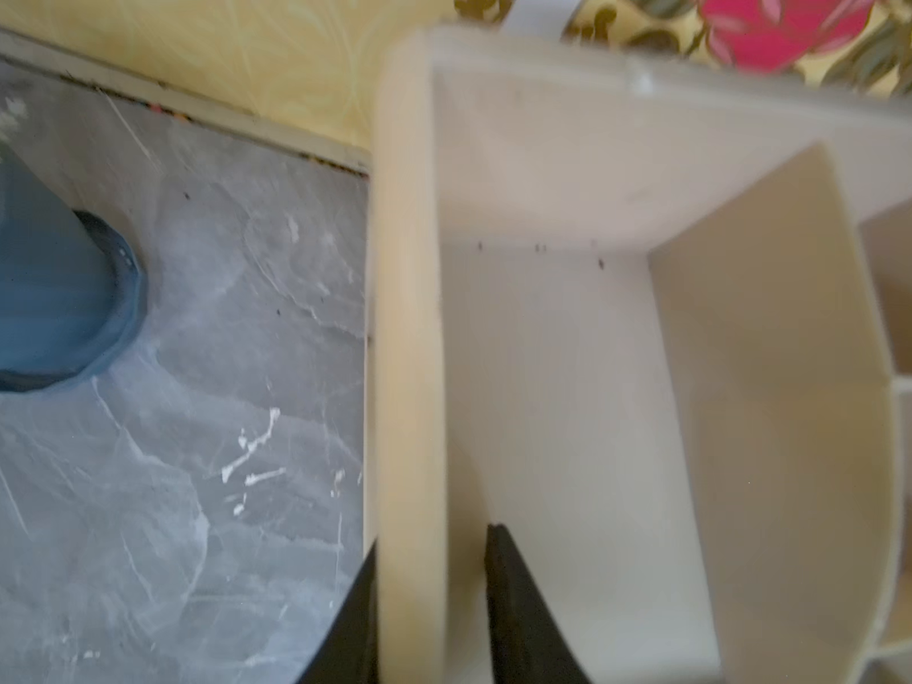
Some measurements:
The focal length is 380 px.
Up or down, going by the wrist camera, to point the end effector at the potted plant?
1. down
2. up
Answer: 2. up
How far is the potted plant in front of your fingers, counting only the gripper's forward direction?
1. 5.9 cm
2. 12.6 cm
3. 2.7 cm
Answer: 2. 12.6 cm
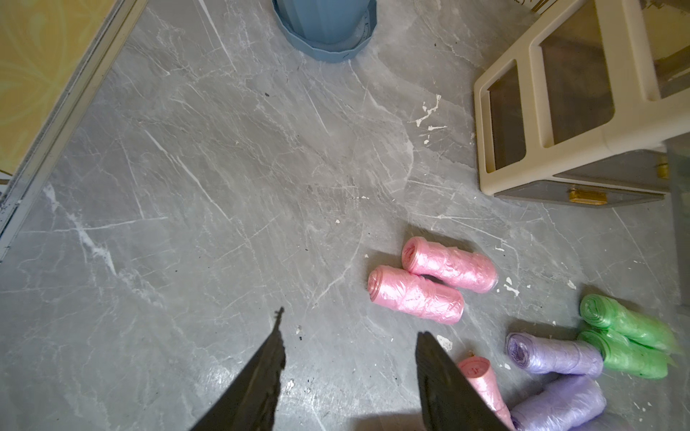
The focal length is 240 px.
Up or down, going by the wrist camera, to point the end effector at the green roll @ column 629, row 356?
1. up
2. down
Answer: 2. down
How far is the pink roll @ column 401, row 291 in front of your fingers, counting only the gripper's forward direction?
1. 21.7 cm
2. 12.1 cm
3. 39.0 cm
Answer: 2. 12.1 cm
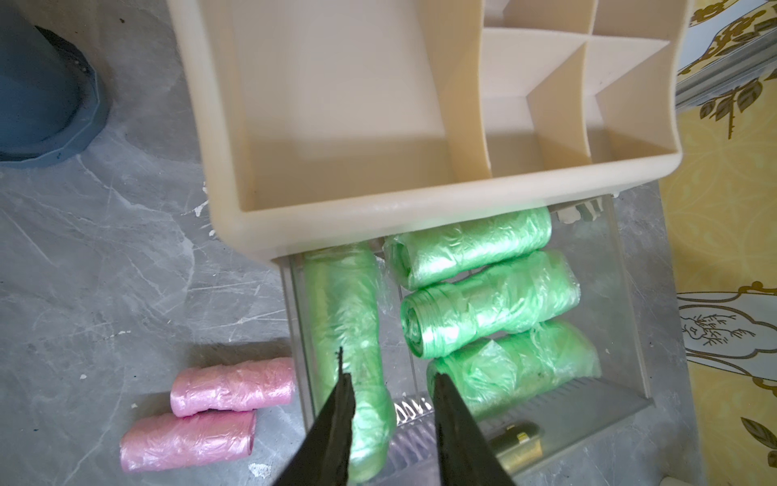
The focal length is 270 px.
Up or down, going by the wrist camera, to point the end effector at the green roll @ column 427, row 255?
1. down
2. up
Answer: 2. up
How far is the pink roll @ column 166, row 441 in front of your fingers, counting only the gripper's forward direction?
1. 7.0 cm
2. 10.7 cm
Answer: 1. 7.0 cm
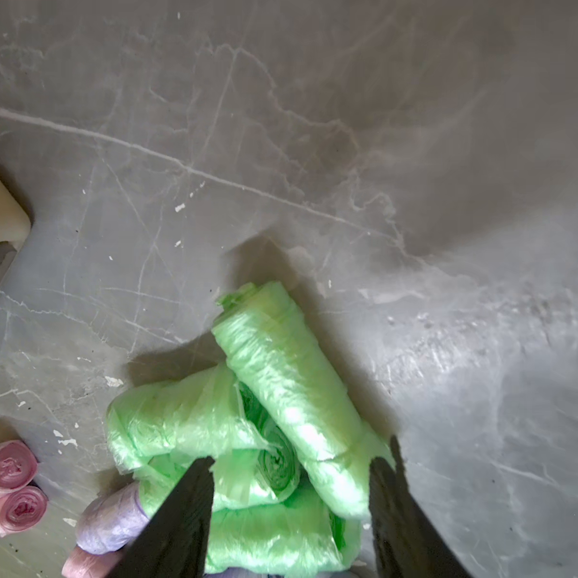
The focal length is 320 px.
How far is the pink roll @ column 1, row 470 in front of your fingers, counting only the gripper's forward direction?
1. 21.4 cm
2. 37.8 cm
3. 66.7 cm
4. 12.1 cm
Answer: 4. 12.1 cm
